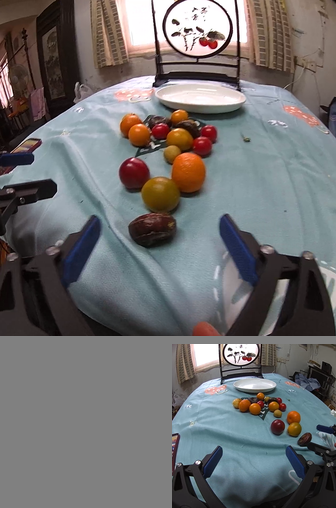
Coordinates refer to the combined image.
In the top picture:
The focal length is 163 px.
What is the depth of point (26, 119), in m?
1.682
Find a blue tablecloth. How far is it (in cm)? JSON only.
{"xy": [281, 185], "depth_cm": 17.2}
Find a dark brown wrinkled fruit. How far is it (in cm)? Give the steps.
Position in the image: (152, 229)
Edges: (130, 236), (175, 221)
Apparent size = √((175 − 130)² + (236 − 221)²) = 47 px
True size ≈ 3.9 cm
Depth = focal length × true size / apparent size = 163 × 3.9 / 47 = 13.5 cm
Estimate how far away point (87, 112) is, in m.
0.451
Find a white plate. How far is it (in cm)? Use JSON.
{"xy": [199, 100], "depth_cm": 43.2}
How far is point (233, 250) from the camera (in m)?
0.084
